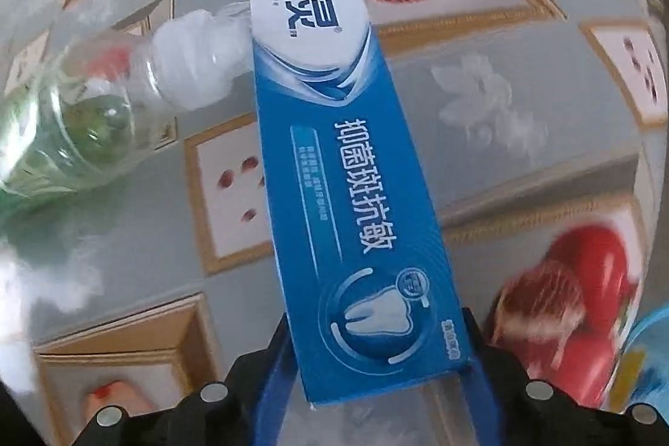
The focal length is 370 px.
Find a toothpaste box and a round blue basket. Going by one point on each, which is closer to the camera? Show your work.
Toothpaste box: at (362, 263), depth: about 9.7 cm
Round blue basket: at (668, 370), depth: about 42.2 cm
Depths: 9.7 < 42.2
Closer to the camera: toothpaste box
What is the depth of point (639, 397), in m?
0.435
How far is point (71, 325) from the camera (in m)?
0.144
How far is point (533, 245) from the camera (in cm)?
13.5
